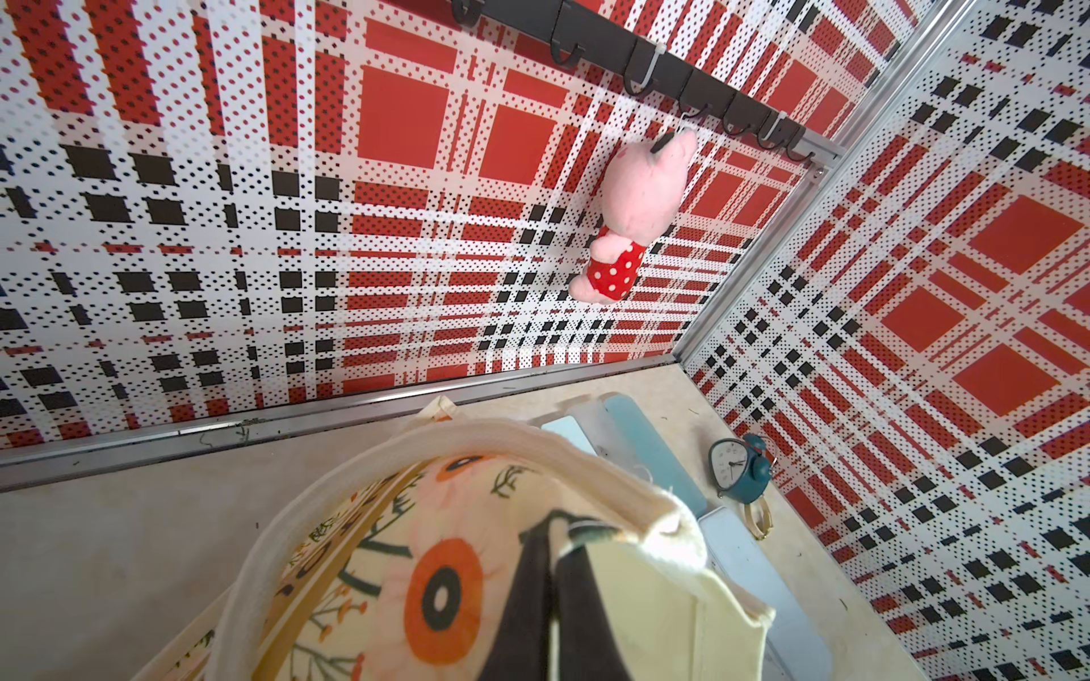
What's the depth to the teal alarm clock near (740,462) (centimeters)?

Around 61.6 centimeters.

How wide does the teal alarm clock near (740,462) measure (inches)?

The teal alarm clock near (740,462): about 3.7 inches.

